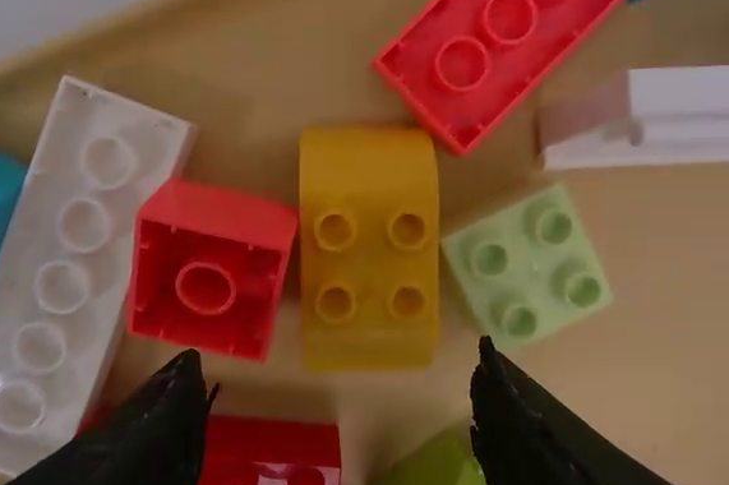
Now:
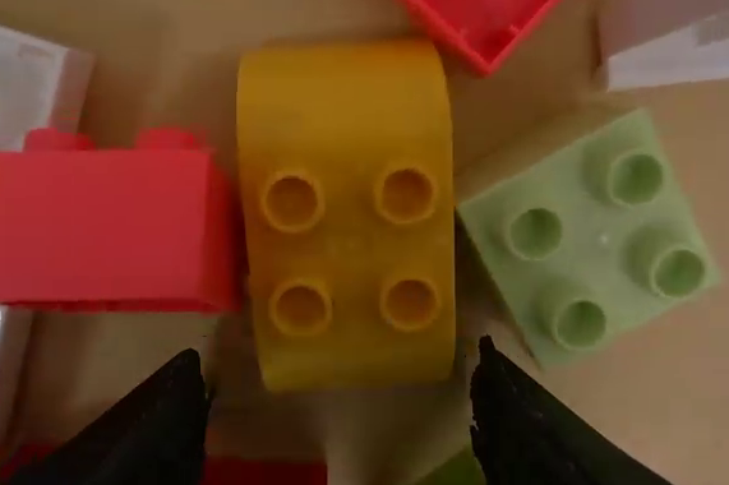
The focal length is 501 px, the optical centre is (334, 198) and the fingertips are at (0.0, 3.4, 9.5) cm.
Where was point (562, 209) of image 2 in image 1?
[508, 246]
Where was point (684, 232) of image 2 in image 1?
[589, 265]
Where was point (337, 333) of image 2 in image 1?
[358, 322]
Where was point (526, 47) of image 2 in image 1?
[488, 139]
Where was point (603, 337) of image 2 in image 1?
[535, 332]
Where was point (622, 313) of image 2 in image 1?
[548, 317]
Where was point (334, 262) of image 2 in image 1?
[360, 272]
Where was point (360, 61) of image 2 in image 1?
[380, 142]
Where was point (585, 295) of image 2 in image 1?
[523, 303]
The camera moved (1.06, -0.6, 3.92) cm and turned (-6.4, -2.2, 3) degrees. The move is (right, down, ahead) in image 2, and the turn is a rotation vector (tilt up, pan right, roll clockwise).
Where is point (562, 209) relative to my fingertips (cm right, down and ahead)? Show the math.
In image 1: (508, 246)
Lens distortion: small
With the camera's turn undone = (508, 246) rotated by (6.4, 2.2, -3) degrees = (530, 180)
Parallax in x = 530 - 562 = -32 px
Pixels from centre = 530 - 334 = 196 px
Depth = (focal length * move right - pixels from centre * move ahead) / parallax = (501 * 1.06 - 196 * 3.92) / (-32) = (531.06 - 768.32) / (-32) = -237.26 / (-32) = 7.4 cm
Right of the camera = (x - centre x) * depth / focal length = (562 - 334) * 7.4 / 501 = 3.4 cm
Down from the camera = (y - centre y) * depth / focal length = (209 - 198) * 7.4 / 501 = 0.2 cm
From the fingertips = (right, down, depth) - fingertips = (3.4, 0.2, 7.4) - (0.0, 3.4, 9.5) = (3.4, -3.2, -2.1) cm
Between the fingers? no
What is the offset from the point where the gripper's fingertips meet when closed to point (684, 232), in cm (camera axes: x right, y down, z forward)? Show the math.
In image 1: (589, 265)
Lens distortion: small
With the camera's turn undone = (589, 265) rotated by (6.4, 2.2, -3) degrees = (614, 195)
Parallax in x = 614 - 684 = -70 px
Pixels from centre = 614 - 334 = 280 px
Depth = (focal length * move right - pixels from centre * move ahead) / parallax = (501 * 1.06 - 280 * 3.92) / (-70) = (531.06 - 1097.6) / (-70) = -566.54 / (-70) = 8.1 cm
Right of the camera = (x - centre x) * depth / focal length = (684 - 334) * 8.1 / 501 = 5.7 cm
Down from the camera = (y - centre y) * depth / focal length = (232 - 198) * 8.1 / 501 = 0.5 cm
From the fingertips = (right, down, depth) - fingertips = (5.7, 0.5, 8.1) - (0.0, 3.4, 9.5) = (5.7, -2.9, -1.4) cm
Between the fingers? no
